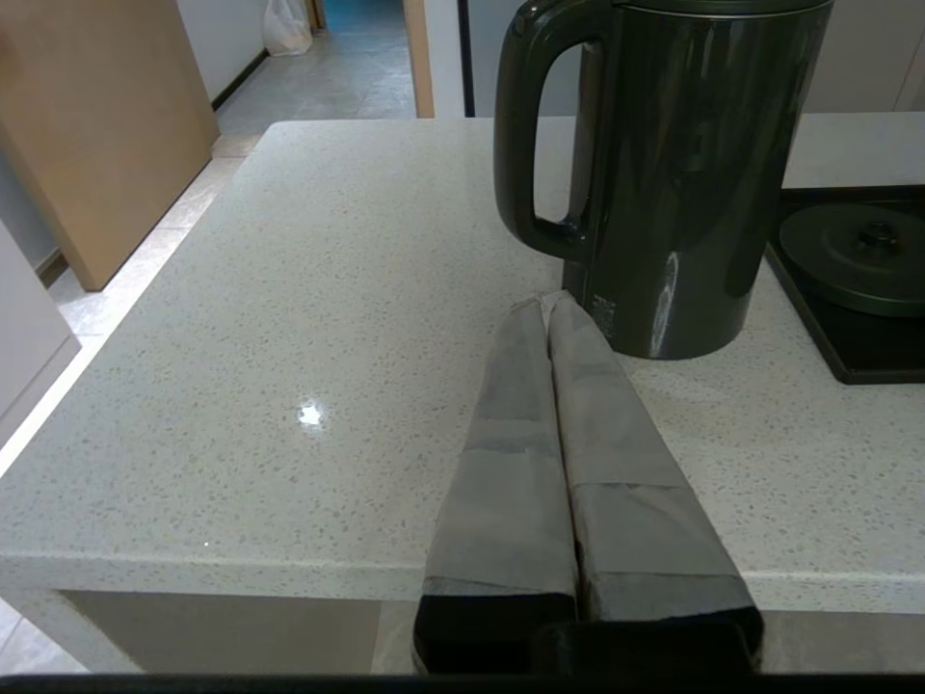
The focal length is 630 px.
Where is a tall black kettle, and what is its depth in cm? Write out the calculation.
Location: (690, 173)
Opposite edges: (495, 115), (779, 190)
Apparent span = √((779 − 495)² + (190 − 115)²) = 294 px
Physical span ≈ 17.6 cm
Depth = focal length × physical span ÷ apparent span = 630 × 17.6 ÷ 294 = 37.7 cm
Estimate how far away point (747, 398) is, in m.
0.424
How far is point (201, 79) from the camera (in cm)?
301.8
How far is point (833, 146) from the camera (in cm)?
70.5
